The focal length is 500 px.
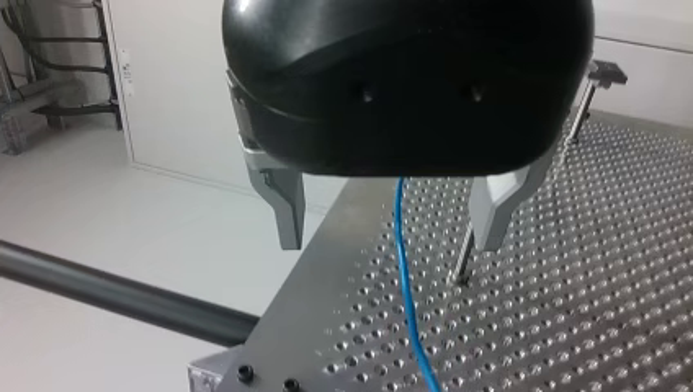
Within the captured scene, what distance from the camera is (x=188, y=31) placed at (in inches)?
56.41

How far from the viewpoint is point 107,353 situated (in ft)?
3.727

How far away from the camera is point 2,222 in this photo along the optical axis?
4.789 feet

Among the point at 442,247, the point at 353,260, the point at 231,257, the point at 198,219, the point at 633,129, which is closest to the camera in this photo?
the point at 353,260

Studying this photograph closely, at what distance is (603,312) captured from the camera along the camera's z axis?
0.404 metres

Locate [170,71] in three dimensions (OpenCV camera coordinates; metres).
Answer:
(-0.548, -0.414, 1.518)

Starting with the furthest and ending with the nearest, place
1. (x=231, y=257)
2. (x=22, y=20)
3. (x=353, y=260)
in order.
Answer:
(x=22, y=20), (x=231, y=257), (x=353, y=260)

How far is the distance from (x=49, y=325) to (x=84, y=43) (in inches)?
43.03

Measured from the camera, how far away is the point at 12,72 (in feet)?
5.747

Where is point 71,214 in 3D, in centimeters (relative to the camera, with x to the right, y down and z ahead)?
(-85.0, 2.4, 151.8)

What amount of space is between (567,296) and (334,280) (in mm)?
197

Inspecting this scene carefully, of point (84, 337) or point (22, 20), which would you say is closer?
point (84, 337)

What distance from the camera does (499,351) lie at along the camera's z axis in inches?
14.03

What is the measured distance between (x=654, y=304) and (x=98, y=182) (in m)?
1.677

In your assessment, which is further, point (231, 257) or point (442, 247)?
point (231, 257)

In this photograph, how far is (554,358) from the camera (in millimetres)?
357

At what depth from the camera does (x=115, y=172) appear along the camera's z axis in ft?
5.688

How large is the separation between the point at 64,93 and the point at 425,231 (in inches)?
73.87

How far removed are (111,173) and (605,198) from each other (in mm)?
1612

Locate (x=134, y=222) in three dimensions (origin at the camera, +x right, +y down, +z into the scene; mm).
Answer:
(-657, 49, 1518)

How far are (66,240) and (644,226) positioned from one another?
1.434 m

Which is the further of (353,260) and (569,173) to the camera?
(569,173)

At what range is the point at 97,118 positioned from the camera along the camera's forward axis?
198.1 cm
